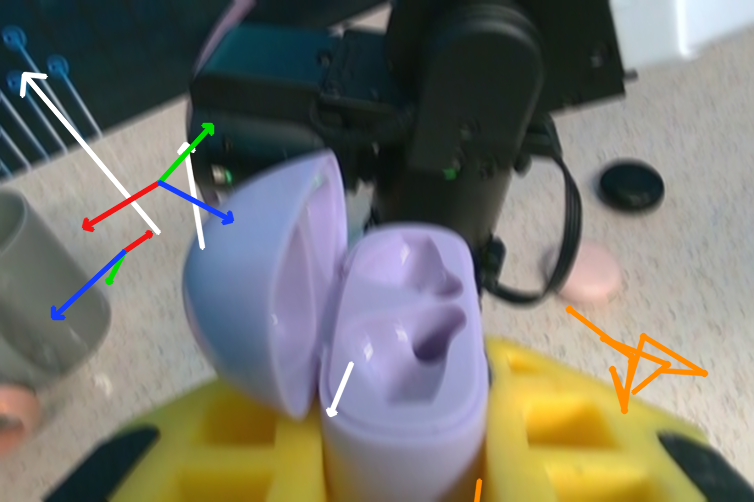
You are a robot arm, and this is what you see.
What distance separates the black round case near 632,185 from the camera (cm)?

41.6 cm

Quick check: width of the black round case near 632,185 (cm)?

4.8 cm

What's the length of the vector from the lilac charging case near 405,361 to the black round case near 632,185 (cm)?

39.2 cm

